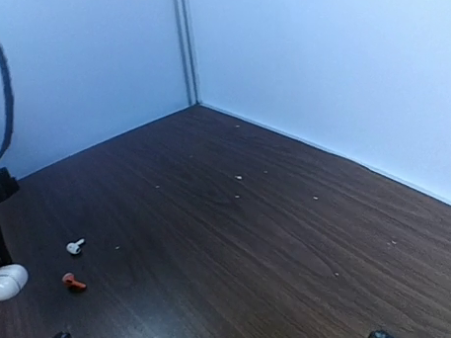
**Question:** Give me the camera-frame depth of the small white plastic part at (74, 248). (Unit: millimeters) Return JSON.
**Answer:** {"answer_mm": 444}

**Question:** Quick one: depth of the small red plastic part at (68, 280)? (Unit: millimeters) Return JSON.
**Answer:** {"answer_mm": 388}

